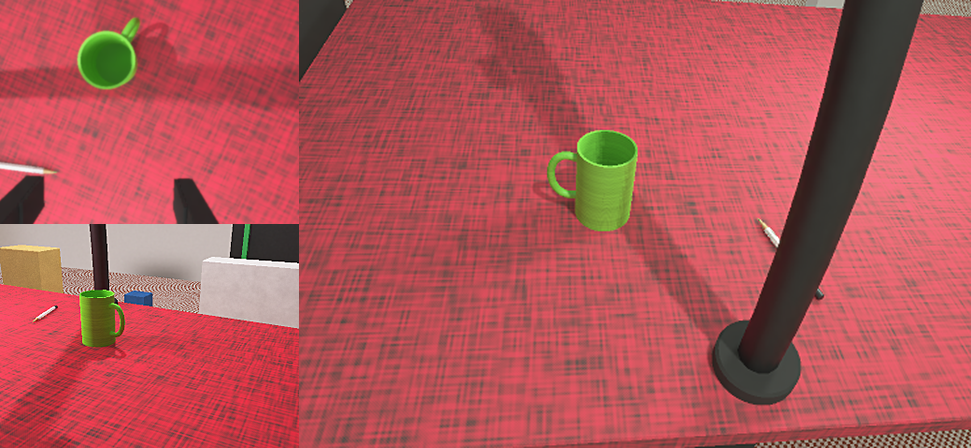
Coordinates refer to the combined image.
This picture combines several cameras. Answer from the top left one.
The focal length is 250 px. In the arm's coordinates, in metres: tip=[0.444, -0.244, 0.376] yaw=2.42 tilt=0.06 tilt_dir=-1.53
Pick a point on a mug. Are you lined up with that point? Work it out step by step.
Mug: pixel (109, 57)
Where the gripper would land: (134, 104)
Gap right in the picture ~ -0.043 m
Gap up in the picture ~ 0.077 m
Picture right, in the arm's axes = (cos(yaw), sin(yaw)) = (cos(2.42), sin(2.42)) = (-0.751, 0.661)
Picture up, in the arm's axes = (-sin(yaw), cos(yaw)) = (-0.661, -0.751)
Move = gap right * picture right + gap up * picture up = -0.043 * (-0.751, 0.661) + 0.077 * (-0.661, -0.751) = (-0.019, -0.086) m
Goal = tip + move = (0.444, -0.244) + (-0.019, -0.086) = (0.425, -0.330) m
Length of the move = sqrt((-0.019)**2 + (-0.086)**2) = 0.088 m
Lined up (within 0.02 m)? 0.088 >= 0.02, so no
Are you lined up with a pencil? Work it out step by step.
Pencil: pixel (13, 167)
Where the gripper would land: (134, 104)
Gap right in the picture ~ -0.203 m
Gap up in the picture ~ -0.109 m
Picture right, in the arm's axes = (cos(yaw), sin(yaw)) = (cos(2.42), sin(2.42)) = (-0.751, 0.661)
Picture up, in the arm's axes = (-sin(yaw), cos(yaw)) = (-0.661, -0.751)
Move = gap right * picture right + gap up * picture up = -0.203 * (-0.751, 0.661) + (-0.109) * (-0.661, -0.751) = (0.225, -0.052) m
Goal = tip + move = (0.444, -0.244) + (0.225, -0.052) = (0.669, -0.296) m
Length of the move = sqrt(0.225**2 + (-0.052)**2) = 0.231 m
Lined up (within 0.02 m)? 0.231 >= 0.02, so no
